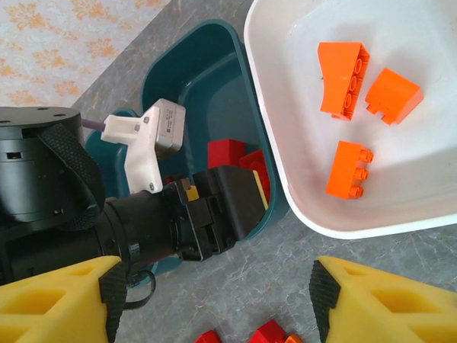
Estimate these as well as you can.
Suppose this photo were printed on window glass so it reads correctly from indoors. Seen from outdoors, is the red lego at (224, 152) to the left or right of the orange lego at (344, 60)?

right

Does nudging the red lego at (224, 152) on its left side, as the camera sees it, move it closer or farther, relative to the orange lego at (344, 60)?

closer

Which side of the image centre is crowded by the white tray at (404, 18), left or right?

right

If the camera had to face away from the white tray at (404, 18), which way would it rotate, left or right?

left

